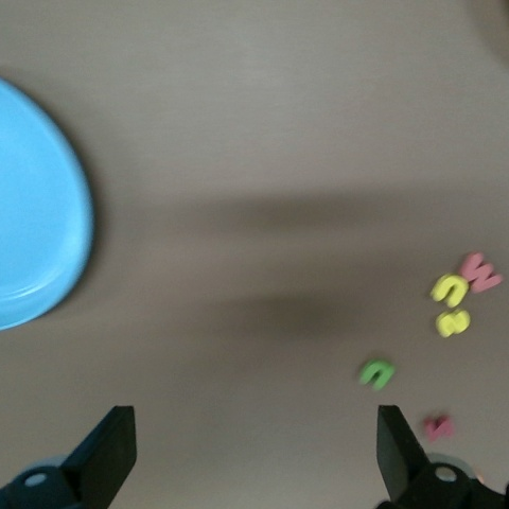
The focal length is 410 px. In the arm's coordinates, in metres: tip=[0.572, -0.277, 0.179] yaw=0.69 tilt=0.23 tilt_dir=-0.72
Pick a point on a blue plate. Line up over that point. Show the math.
Blue plate: at (17, 222)
Going straight down, the gripper lands at: (261, 265)
Gap right in the image ≈ -0.188 m
Gap up in the image ≈ 0.044 m
Image right, in the arm's axes = (cos(yaw), sin(yaw)) = (cos(0.69), sin(0.69)) = (0.771, 0.637)
Image up, in the arm's axes = (-sin(yaw), cos(yaw)) = (-0.637, 0.771)
Move = gap right × image right + gap up × image up = -0.188 × (0.771, 0.637) + 0.044 × (-0.637, 0.771) = (-0.173, -0.086) m
New position = tip + move = (0.572, -0.277) + (-0.173, -0.086) = (0.399, -0.363) m
Distance to move = √((-0.173)² + (-0.086)²) = 0.193 m
Lined up before the move (within 0.02 m)? 0.193 ≥ 0.02, so no
